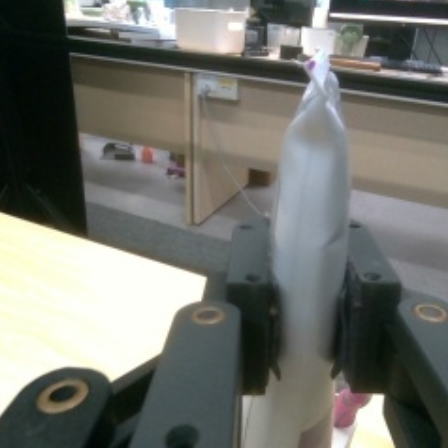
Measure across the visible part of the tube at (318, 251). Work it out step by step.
Physical size ~ 1.5 cm
Endpoints: (271, 248), (346, 254)
Size in the image = sqrt((346 - 271)**2 + (254 - 248)**2) = 75 px
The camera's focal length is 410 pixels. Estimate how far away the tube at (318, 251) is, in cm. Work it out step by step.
Depth = focal length * physical size / size in the image = 410 * 1.5 / 75 = 8.2 cm
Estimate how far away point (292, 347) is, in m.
0.082
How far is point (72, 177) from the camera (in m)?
1.357
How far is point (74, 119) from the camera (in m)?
1.270
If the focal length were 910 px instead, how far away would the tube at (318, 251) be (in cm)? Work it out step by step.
Depth = focal length * physical size / size in the image = 910 * 1.5 / 75 = 18.2 cm
